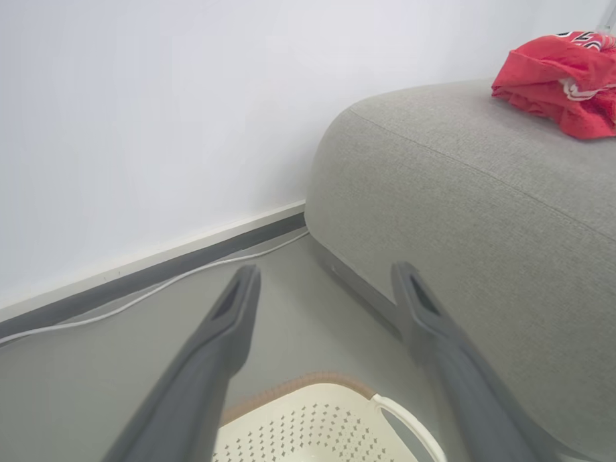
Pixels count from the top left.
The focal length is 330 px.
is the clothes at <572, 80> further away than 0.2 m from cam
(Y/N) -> Y
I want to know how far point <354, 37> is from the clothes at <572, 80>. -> 0.369 m
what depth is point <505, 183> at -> 0.326 m
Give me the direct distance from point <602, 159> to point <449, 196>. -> 0.170 m
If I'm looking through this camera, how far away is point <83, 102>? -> 0.406 m
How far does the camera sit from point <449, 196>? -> 0.358 m
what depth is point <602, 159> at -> 0.328 m
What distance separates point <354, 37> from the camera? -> 0.585 m
